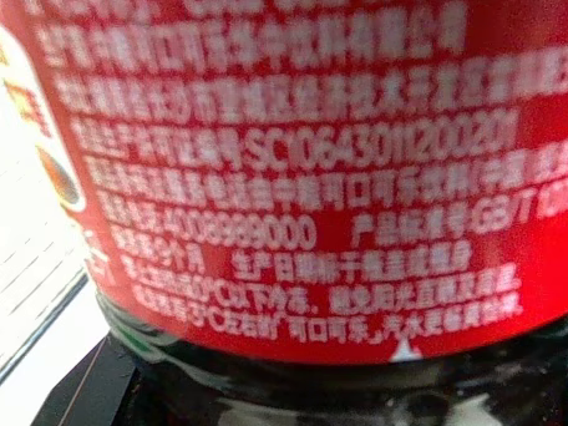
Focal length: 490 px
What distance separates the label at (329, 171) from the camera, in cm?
4.2 cm.
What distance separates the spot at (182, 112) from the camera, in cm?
4.2 cm.
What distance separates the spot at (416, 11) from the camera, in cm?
3.6 cm.
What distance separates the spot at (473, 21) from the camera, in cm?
3.7 cm.
